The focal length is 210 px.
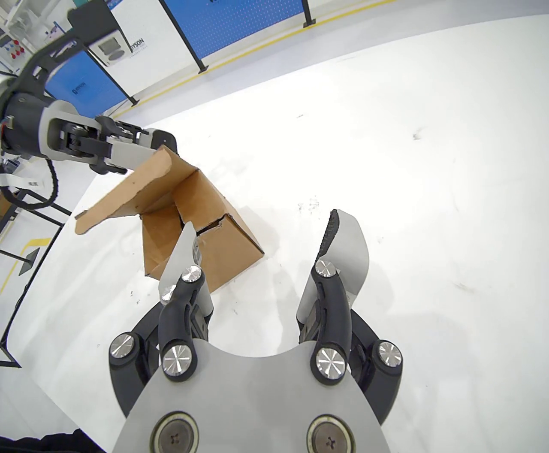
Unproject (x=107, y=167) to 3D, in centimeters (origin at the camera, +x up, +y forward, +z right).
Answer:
(4.8, 18.1, -13.4)

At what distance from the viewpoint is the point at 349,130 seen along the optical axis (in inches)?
10.26

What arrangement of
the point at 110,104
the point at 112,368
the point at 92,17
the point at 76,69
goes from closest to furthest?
the point at 112,368 < the point at 92,17 < the point at 76,69 < the point at 110,104

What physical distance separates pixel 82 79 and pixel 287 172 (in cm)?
380.5

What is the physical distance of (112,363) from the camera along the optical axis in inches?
2.56

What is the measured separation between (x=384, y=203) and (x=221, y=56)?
9.548 feet

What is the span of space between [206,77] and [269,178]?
2679 mm

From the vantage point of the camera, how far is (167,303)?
2.99 inches

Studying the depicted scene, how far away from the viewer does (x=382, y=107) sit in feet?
0.842

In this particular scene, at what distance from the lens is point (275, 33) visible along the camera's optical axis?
2.107 metres

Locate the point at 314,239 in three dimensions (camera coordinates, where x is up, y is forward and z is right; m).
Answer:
(-0.018, 0.207, 0.055)

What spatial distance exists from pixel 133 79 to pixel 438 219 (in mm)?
3504

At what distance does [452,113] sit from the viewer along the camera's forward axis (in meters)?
0.210

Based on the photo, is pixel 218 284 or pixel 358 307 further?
pixel 218 284

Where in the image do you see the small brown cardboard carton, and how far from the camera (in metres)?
(227,248), 0.185 metres

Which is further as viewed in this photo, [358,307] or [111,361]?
[358,307]

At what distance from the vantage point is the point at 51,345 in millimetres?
289

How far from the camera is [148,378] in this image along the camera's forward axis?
6.6cm
